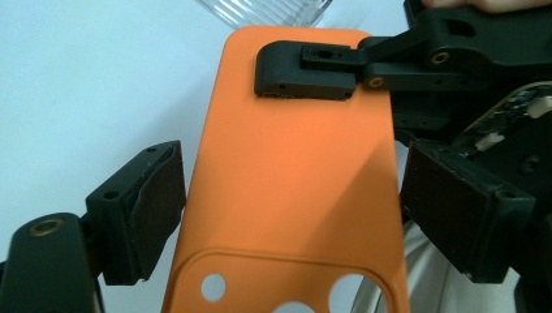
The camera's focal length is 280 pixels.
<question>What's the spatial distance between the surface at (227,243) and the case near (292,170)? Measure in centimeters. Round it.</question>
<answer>About 3 cm.</answer>
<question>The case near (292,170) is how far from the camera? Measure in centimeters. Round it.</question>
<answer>About 10 cm.</answer>
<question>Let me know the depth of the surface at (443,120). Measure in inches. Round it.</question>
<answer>About 5 in.</answer>
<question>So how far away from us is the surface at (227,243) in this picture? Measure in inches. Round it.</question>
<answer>About 4 in.</answer>
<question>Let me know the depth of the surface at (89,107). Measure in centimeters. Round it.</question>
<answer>About 21 cm.</answer>
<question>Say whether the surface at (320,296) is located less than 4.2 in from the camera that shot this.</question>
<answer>Yes.</answer>
